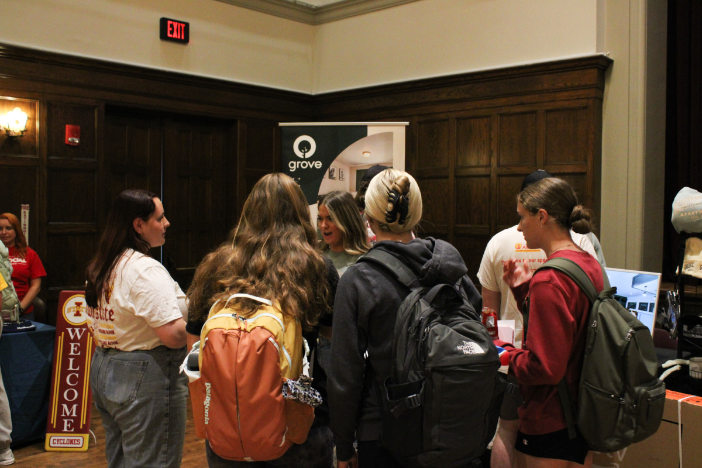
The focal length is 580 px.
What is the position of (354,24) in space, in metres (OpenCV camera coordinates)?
(0.04, -2.50, 6.87)

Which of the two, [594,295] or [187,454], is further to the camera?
[187,454]

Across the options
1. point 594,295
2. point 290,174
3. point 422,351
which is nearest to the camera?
point 422,351

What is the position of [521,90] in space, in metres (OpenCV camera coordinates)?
(1.67, -1.40, 5.62)

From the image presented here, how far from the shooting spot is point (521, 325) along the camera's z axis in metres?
2.86

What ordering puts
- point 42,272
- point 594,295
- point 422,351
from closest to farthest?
point 422,351 < point 594,295 < point 42,272

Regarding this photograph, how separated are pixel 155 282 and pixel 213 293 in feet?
1.81

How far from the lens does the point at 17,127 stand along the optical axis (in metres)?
5.12

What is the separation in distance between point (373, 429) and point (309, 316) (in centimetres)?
36

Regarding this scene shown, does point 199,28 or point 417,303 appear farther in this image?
point 199,28

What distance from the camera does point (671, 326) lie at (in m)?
3.20

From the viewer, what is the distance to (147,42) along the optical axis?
590cm

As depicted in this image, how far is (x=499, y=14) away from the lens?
577 centimetres

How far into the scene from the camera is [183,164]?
21.3ft

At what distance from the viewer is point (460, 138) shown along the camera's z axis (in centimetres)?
605

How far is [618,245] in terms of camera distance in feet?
17.3

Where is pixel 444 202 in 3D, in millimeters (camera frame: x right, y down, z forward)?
(1006, -342, 6168)

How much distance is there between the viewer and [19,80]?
5172 millimetres

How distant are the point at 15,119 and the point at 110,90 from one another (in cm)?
93

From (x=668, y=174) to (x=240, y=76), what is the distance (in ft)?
15.8

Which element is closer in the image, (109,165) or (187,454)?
(187,454)

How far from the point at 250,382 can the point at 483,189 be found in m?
4.77

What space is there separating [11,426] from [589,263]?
11.5ft
